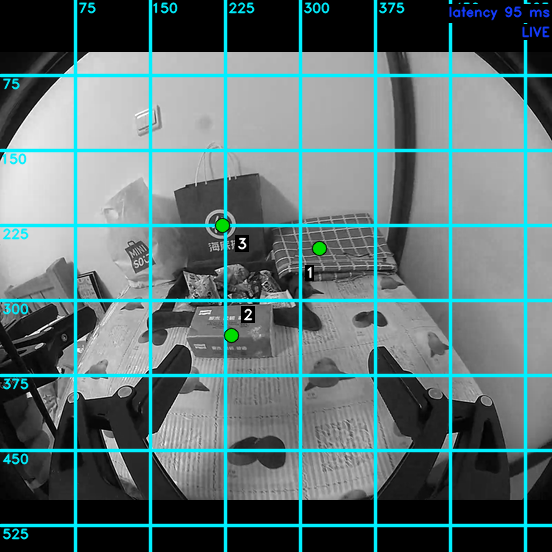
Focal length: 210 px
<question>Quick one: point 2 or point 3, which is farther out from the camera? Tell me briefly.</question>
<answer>Point 3 is further away.</answer>
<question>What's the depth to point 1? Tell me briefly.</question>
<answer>Depth: 23.3 in.</answer>
